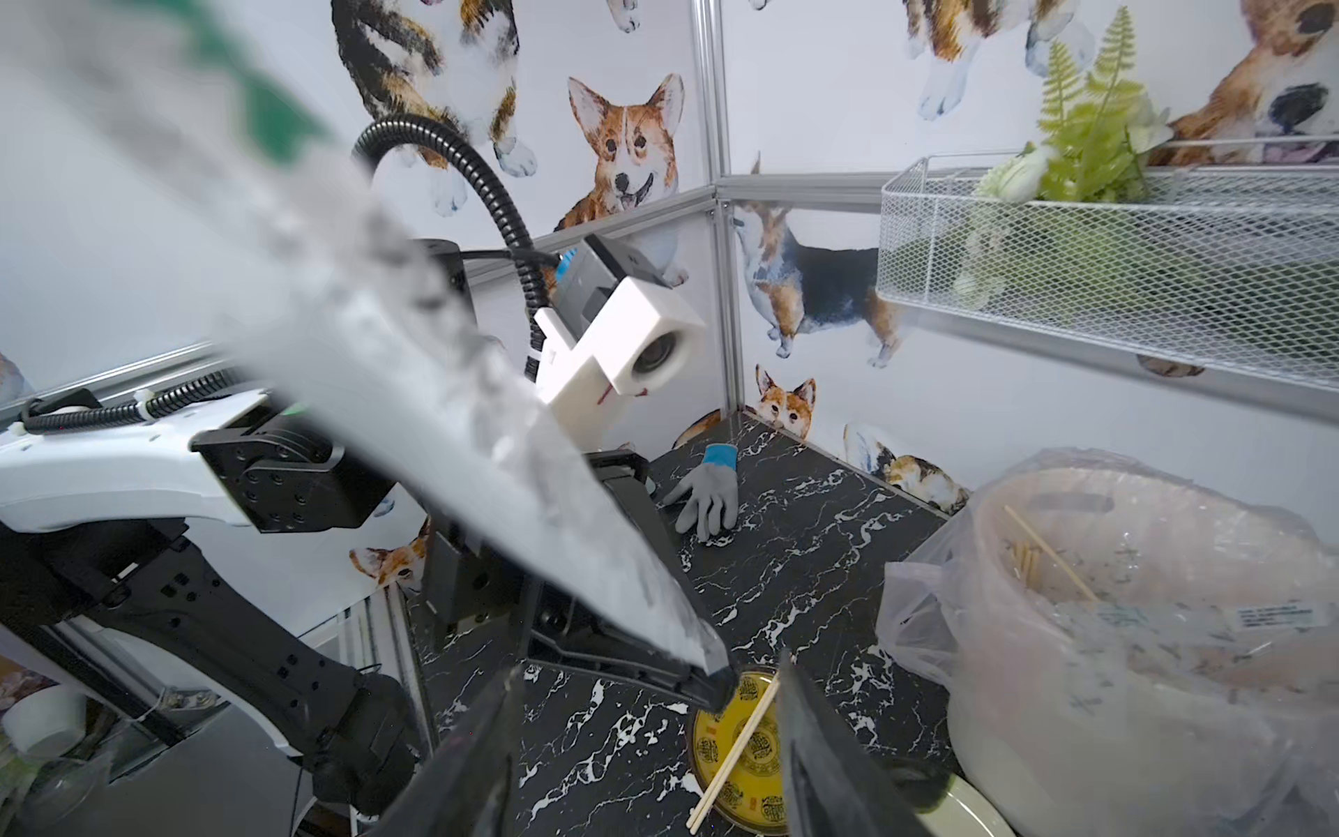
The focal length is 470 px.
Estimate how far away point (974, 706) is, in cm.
34.6
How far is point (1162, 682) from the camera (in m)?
0.253
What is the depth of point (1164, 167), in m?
0.397
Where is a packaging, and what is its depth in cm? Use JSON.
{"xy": [1146, 710], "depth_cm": 25.5}
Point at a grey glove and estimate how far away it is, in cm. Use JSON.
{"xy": [713, 480], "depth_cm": 80.5}
